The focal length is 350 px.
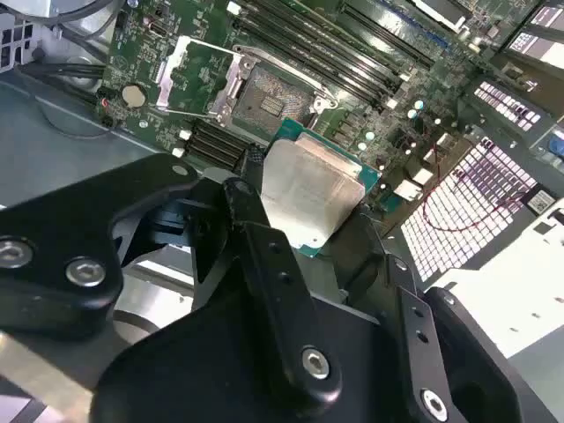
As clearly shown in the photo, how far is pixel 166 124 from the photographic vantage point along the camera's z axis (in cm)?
33.0

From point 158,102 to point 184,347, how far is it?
247mm

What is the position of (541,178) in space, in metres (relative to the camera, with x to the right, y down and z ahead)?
(0.169, -0.020, 0.223)

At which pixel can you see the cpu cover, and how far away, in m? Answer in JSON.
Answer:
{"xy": [198, 72], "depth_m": 0.302}

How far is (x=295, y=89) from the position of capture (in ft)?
1.002

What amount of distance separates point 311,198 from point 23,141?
242mm

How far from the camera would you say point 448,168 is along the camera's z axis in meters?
0.313

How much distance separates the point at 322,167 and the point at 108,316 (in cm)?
10.0

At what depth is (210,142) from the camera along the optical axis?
33.6 centimetres

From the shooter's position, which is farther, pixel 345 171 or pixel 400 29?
pixel 400 29

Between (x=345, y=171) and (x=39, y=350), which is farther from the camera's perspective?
(x=345, y=171)

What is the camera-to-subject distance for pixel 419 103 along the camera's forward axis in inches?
11.97

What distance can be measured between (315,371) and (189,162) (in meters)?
0.313

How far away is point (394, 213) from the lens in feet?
1.186

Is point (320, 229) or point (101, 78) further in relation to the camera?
point (101, 78)

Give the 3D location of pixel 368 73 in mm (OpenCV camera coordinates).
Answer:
(75, -116, 296)

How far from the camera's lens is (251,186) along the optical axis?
0.386ft

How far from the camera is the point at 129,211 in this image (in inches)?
3.12
